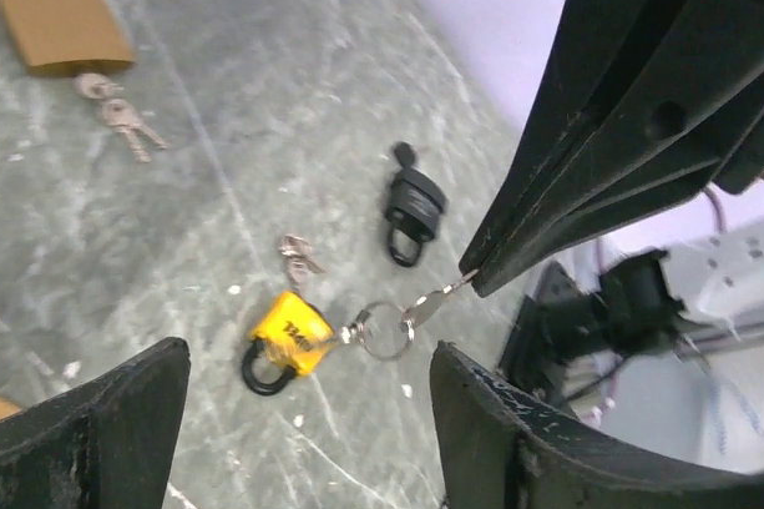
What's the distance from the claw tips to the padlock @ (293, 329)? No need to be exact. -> I'd put it at 19 cm.
